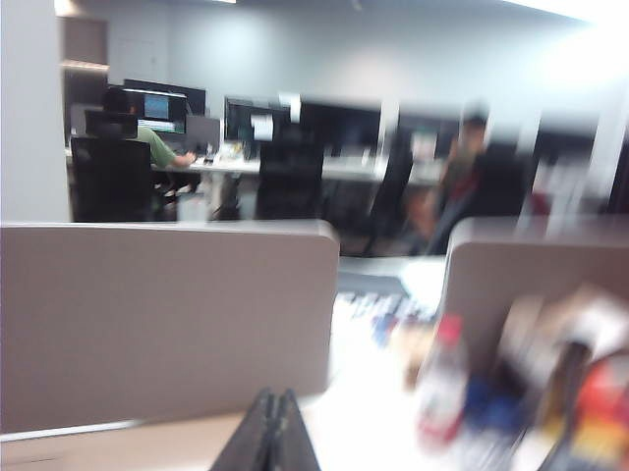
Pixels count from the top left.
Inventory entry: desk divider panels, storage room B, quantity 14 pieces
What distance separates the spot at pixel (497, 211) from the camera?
About 90.4 inches.
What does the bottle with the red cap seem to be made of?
It seems to be made of clear plastic.
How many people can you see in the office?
Two people.
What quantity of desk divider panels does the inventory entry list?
The entry lists 14 pieces.
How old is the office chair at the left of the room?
I can't tell the chair's age from what I see.
